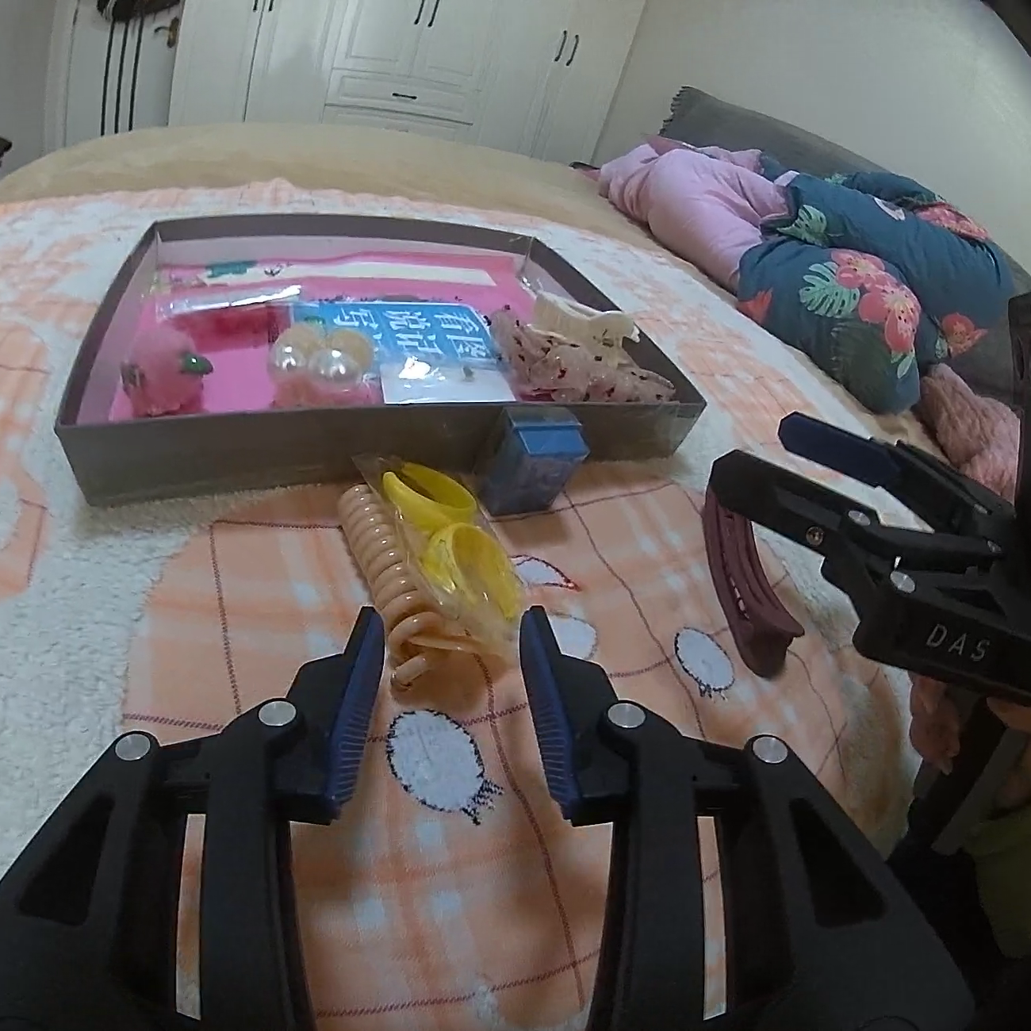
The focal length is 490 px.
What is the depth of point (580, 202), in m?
0.885
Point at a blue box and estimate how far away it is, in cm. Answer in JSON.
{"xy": [535, 449], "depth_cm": 17.4}
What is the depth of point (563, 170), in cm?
134.6
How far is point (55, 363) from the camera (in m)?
0.189
